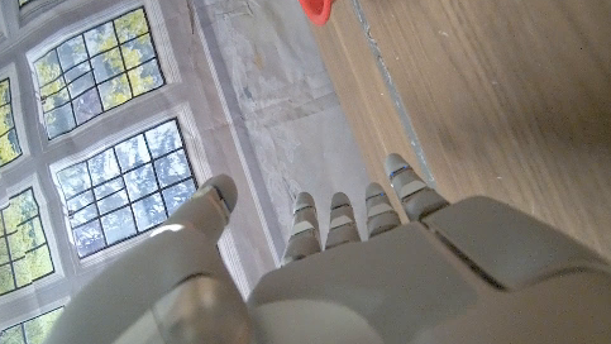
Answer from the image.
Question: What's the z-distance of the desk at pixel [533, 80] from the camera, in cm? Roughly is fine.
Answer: 12cm

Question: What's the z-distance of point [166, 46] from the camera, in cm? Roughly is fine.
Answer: 54cm

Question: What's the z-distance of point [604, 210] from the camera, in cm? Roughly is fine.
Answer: 11cm

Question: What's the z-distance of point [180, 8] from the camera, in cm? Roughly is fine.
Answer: 55cm

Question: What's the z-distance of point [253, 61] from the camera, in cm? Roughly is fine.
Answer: 54cm

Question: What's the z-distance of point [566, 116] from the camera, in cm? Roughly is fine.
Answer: 11cm

